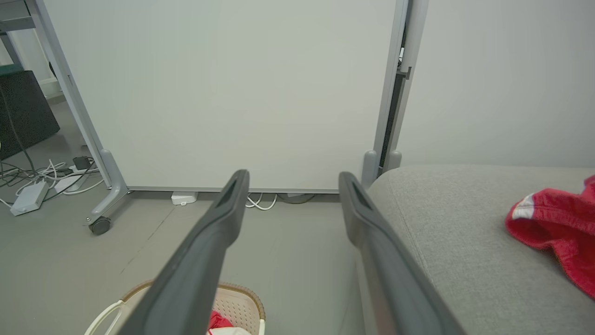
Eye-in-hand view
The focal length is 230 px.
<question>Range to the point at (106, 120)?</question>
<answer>roughly 75.4 centimetres</answer>
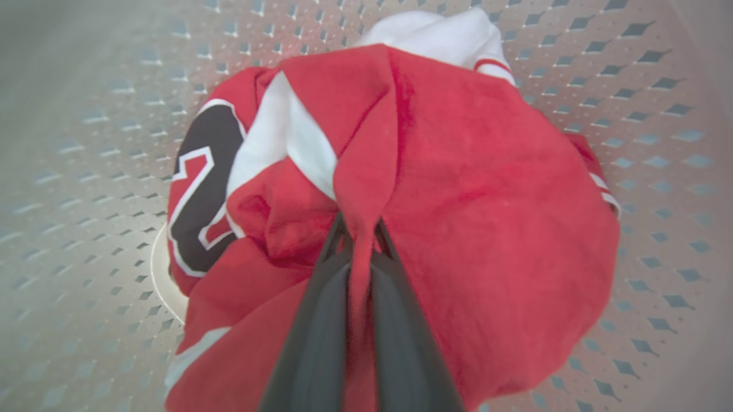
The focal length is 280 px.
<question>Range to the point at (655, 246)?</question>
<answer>roughly 12.8 centimetres</answer>
